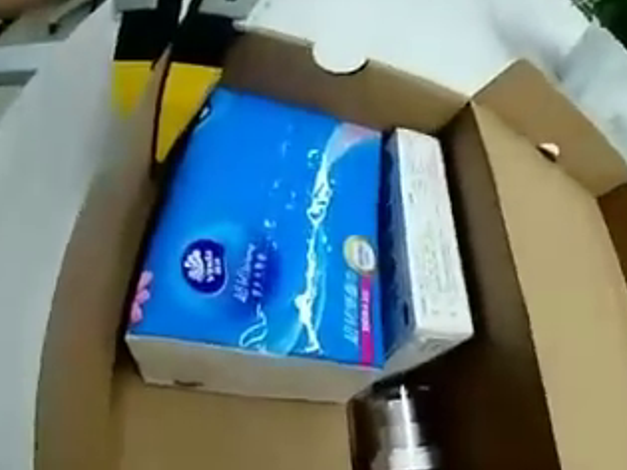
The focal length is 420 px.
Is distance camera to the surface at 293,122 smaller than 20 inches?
Yes
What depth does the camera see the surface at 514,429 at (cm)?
It's 12.8 centimeters away.
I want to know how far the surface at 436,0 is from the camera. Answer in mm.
565 millimeters or so.
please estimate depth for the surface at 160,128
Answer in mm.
175 millimeters, roughly.
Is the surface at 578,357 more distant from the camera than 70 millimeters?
Yes
